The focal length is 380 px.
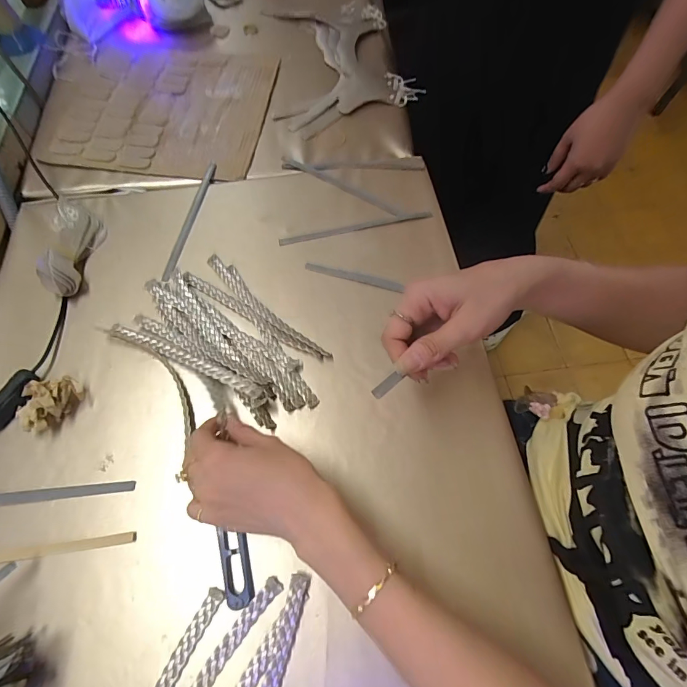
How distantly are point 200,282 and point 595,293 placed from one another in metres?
0.39

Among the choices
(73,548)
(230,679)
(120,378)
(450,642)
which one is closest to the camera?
(450,642)

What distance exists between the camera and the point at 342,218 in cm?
46.8

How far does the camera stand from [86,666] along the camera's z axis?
0.29m

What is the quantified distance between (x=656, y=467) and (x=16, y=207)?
2.256ft

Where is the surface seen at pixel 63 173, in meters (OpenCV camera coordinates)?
(-0.372, -0.225, 0.508)

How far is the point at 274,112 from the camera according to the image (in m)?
0.55

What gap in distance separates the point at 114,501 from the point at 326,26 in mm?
758

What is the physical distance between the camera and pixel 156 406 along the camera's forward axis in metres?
0.38

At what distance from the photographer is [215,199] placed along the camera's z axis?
49.0cm

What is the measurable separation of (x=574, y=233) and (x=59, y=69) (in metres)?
1.51

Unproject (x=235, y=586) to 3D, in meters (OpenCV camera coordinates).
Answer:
(-0.086, 0.193, 0.304)

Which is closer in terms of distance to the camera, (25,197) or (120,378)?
(120,378)

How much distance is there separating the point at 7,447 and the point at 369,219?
0.44 meters

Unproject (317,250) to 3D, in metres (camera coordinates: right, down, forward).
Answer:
(-0.030, -0.110, 0.457)

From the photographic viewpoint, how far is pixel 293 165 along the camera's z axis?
1.697 feet

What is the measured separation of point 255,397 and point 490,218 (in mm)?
699

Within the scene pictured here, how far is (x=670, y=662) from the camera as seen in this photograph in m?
0.27

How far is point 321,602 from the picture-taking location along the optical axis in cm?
30.4

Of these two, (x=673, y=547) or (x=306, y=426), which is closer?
(x=673, y=547)

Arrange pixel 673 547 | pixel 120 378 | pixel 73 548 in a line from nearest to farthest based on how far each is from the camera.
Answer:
pixel 673 547
pixel 73 548
pixel 120 378

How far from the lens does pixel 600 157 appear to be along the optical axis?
488 millimetres

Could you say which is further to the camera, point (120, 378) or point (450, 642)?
point (120, 378)
